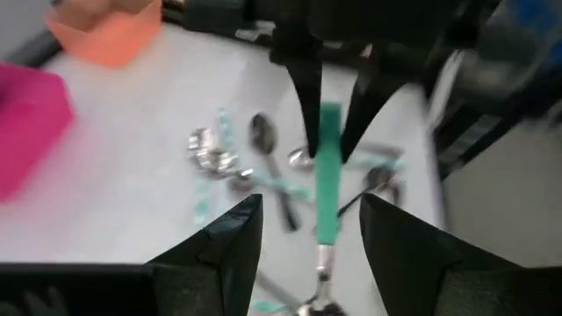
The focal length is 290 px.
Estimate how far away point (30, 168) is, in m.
0.380
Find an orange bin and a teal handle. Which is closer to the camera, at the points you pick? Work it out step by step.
Orange bin: at (104, 30), depth ~ 58.0 cm
Teal handle: at (328, 154), depth ~ 19.1 cm
Compare the depths: 19.1 < 58.0
Closer to the camera: teal handle
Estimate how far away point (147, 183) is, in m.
0.407
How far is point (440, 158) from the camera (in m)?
0.537
